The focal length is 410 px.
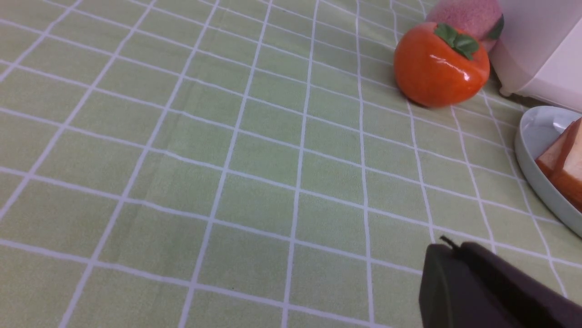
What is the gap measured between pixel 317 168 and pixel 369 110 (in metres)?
0.100

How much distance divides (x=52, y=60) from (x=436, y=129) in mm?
302

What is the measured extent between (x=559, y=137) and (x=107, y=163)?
36.8 cm

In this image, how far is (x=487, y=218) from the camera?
0.305 m

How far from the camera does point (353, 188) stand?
279mm

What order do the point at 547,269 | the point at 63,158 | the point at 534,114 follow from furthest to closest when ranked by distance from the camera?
the point at 534,114
the point at 547,269
the point at 63,158

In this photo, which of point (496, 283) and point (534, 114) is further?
point (534, 114)

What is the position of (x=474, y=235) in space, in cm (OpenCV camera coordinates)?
(12.6, 4.6, 28.8)

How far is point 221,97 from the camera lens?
0.298 meters

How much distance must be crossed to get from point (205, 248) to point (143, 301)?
40 mm

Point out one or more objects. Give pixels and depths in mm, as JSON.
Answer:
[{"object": "toast", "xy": [564, 160], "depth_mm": 325}]

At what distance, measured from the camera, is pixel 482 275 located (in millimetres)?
98

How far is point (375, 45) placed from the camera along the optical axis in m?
0.433

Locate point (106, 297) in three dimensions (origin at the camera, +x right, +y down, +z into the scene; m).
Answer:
(-0.081, 0.056, 0.179)

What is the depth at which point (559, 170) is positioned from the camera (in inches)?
12.59

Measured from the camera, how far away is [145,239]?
0.667 ft

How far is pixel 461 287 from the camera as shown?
93 mm

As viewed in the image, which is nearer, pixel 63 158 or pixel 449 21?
pixel 63 158
